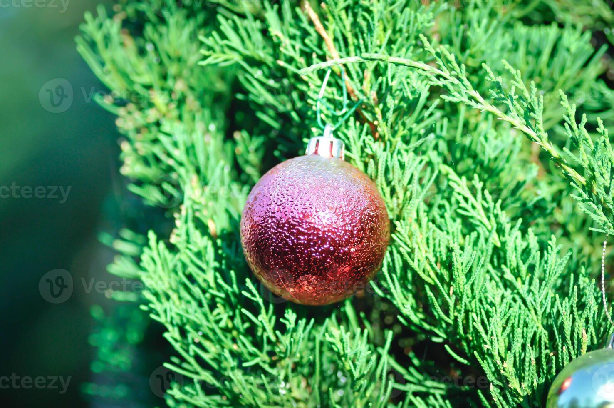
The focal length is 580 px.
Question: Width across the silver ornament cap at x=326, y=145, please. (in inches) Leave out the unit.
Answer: 0.6

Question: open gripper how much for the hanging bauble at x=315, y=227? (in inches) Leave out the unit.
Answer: 2.2

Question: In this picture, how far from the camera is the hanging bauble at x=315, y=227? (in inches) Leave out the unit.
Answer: 8.4

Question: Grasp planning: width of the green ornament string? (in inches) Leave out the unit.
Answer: 0.7

